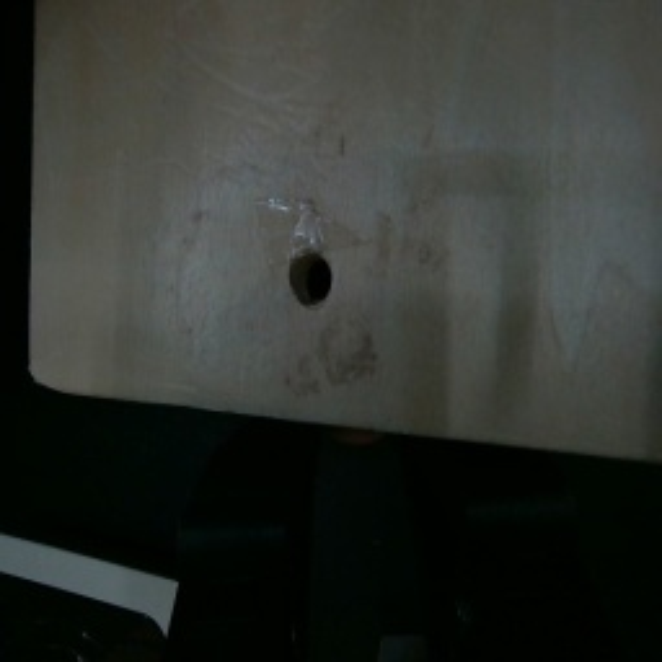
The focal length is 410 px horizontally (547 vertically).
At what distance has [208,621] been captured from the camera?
6.7 cm

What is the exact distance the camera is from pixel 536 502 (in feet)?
0.234

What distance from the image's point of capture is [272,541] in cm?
7.0

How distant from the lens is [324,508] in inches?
6.61

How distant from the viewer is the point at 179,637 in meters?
0.066

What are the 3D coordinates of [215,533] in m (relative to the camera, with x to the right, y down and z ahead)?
(-0.020, 0.027, 0.070)

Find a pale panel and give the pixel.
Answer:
[311, 208]

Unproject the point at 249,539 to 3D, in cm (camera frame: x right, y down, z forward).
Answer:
(-1.5, 2.7, 7.0)

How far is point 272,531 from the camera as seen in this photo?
0.071 metres

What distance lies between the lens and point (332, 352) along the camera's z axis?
7.2 cm

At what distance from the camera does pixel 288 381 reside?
0.241 feet
